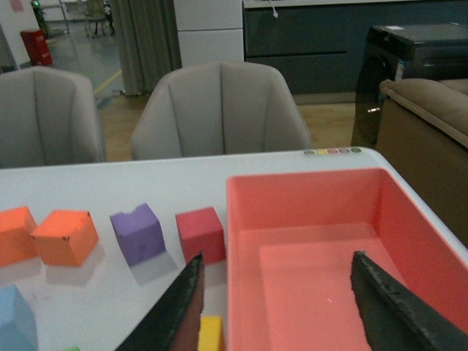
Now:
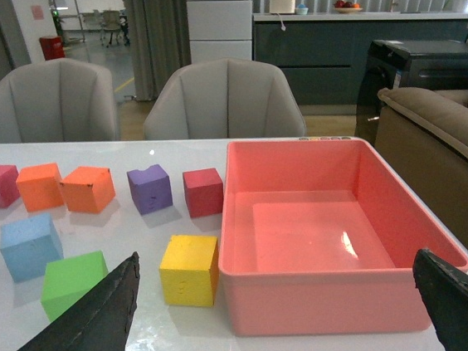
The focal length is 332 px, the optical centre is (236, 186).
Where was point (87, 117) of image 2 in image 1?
[68, 133]
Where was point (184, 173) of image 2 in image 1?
[177, 216]
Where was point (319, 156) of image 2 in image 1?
[334, 188]
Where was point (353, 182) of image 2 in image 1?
[373, 215]
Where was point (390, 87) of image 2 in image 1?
[392, 78]
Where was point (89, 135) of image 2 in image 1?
[71, 152]
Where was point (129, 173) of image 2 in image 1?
[112, 219]
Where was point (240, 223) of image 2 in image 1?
[245, 275]
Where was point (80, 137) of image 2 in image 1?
[62, 154]
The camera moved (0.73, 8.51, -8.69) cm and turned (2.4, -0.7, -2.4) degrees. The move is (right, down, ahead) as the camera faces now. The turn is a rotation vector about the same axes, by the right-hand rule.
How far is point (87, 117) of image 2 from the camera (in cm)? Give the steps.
In image 1: (68, 133)
Lens distortion: small
Corrected for the turn = (68, 133) rotated by (-2.4, 0.7, 2.4) degrees = (76, 141)
Shift in y = 141 - 117 = 24 px
Pixels from centre = 141 - 186 = -45 px
Depth = (focal length · move down - pixels from centre · move ahead) / shift = (332 · 8.51 - (-45) · (-8.69)) / 24 = (2825.32 - 391.05) / 24 = 2434.27 / 24 = 101.4 cm
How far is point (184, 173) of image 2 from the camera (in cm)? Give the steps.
In image 1: (177, 216)
Lens distortion: small
Corrected for the turn = (177, 216) rotated by (-2.4, 0.7, 2.4) degrees = (179, 228)
Shift in y = 228 - 173 = 55 px
Pixels from centre = 228 - 186 = 42 px
Depth = (focal length · move down - pixels from centre · move ahead) / shift = (332 · 8.51 - 42 · (-8.69)) / 55 = (2825.32 - (-364.98)) / 55 = 3190.3 / 55 = 58.0 cm
